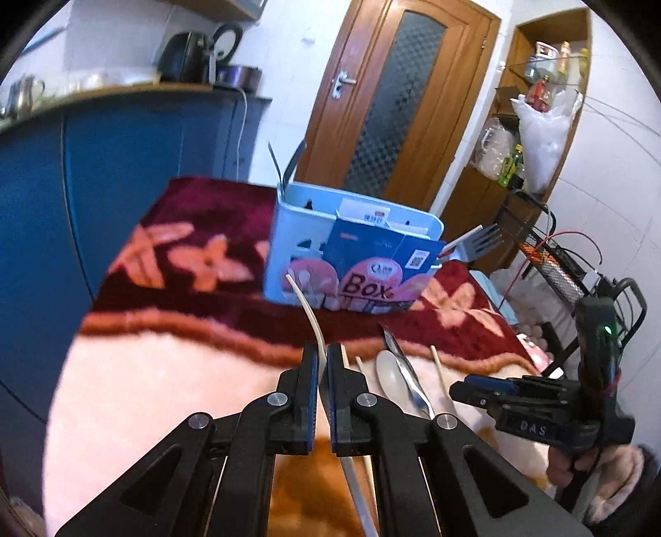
From the viewpoint of this photo, the point at [383, 139] is one hundred twenty-seven centimetres away.
A straight line from the point at [438, 333] to the point at [491, 294] would be thirty-nine centimetres long.
Checking the point at [281, 424] against the point at [268, 101], the one with less depth is the point at [281, 424].
The picture puts the point at [296, 256] at a depth of twenty-two centimetres.
The point at [438, 333] appears at a camera distance of twenty-nine centimetres.
The camera sees the point at [461, 359] at a depth of twenty-six centimetres.
In this image, the depth of the point at [491, 294] is roughly fifty-five centimetres.
The actual distance between the point at [268, 101] and the point at [296, 256] is close to one hundred forty-five centimetres.
